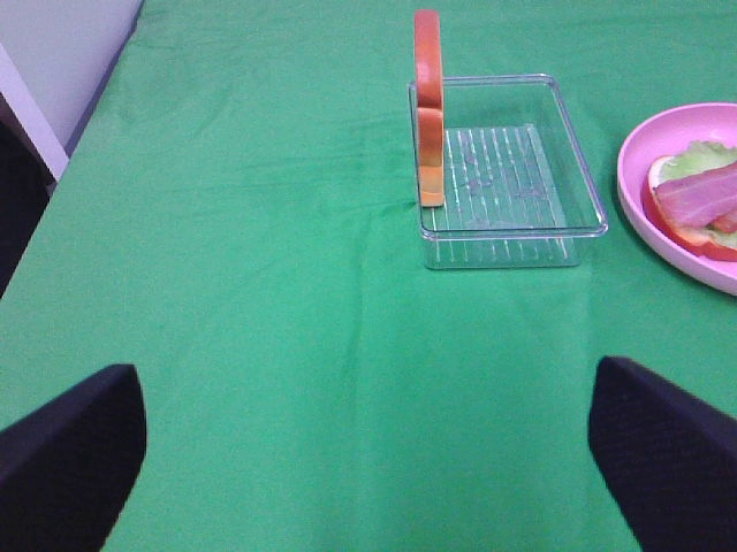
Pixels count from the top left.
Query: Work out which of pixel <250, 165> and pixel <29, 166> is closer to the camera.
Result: pixel <250, 165>
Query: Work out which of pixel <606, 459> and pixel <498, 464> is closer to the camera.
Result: pixel <606, 459>
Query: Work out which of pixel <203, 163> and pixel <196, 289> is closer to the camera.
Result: pixel <196, 289>
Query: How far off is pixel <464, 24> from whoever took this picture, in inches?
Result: 26.7 in
